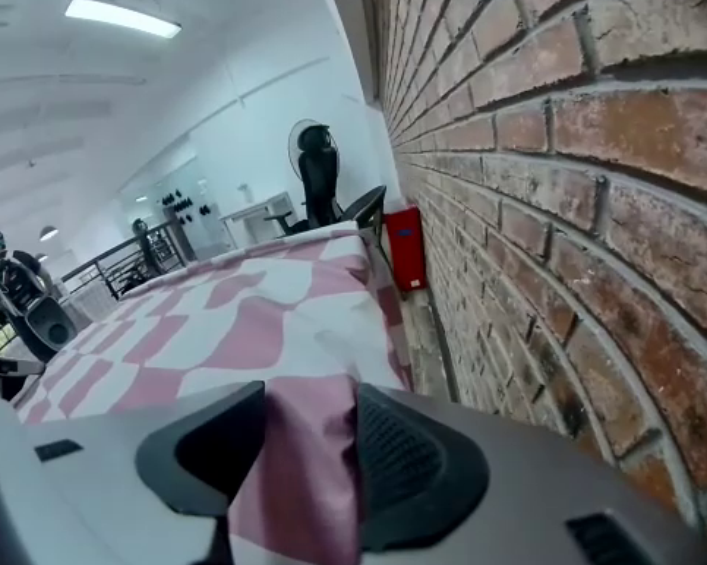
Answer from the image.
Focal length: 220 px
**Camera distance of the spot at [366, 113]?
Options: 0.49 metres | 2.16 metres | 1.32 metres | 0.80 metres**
2.16 metres

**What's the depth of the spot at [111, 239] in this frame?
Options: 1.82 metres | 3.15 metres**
3.15 metres

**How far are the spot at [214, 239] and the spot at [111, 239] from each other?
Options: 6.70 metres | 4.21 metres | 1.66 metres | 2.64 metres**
2.64 metres

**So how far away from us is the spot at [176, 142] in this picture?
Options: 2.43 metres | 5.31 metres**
2.43 metres

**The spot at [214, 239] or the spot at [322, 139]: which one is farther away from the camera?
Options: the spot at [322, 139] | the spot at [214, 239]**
the spot at [214, 239]

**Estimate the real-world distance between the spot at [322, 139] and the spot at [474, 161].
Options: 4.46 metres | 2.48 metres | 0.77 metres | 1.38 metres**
1.38 metres

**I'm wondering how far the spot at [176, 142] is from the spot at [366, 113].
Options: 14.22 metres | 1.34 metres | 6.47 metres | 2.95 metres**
2.95 metres

